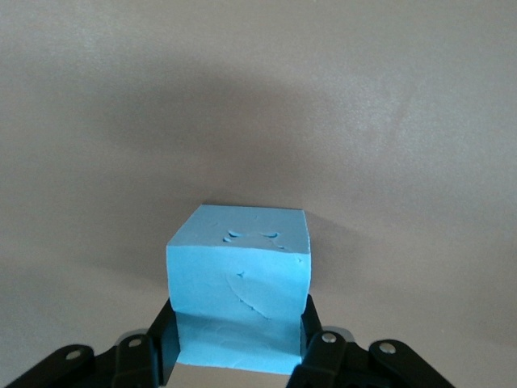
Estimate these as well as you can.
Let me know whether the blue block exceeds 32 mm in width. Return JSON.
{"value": true}

